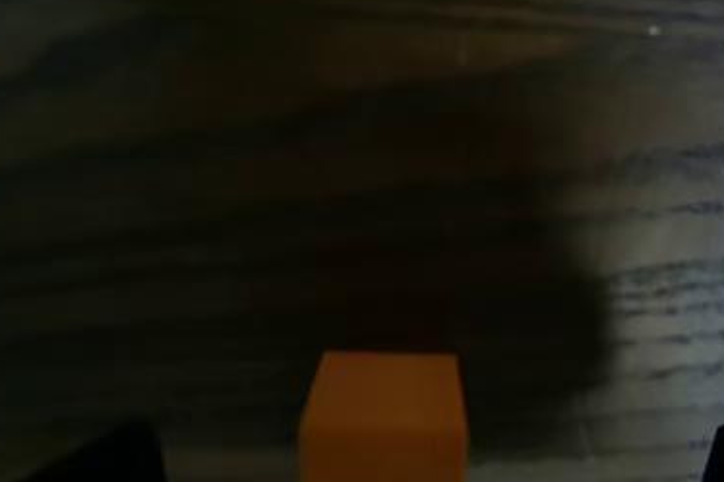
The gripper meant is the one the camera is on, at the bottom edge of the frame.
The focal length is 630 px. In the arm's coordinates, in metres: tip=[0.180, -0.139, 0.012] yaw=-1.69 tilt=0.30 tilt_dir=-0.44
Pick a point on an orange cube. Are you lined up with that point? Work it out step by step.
Orange cube: pixel (382, 457)
Spot straight below the gripper: (427, 462)
Error right in the picture: about -0.006 m
Error up in the picture: about 0.002 m
Picture right, in the arm's axes = (cos(yaw), sin(yaw)) = (cos(-1.69), sin(-1.69)) = (-0.119, -0.993)
Picture up, in the arm's axes = (-sin(yaw), cos(yaw)) = (0.993, -0.119)
Move = error right * picture right + error up * picture up = -0.006 * (-0.119, -0.993) + 0.002 * (0.993, -0.119) = (0.003, 0.006) m
New position = tip + move = (0.180, -0.139) + (0.003, 0.006) = (0.183, -0.133) m
Distance to move = sqrt(0.003^2 + 0.006^2) = 0.007 m
Lined up (within 0.02 m)? 0.007 < 0.02, so yes
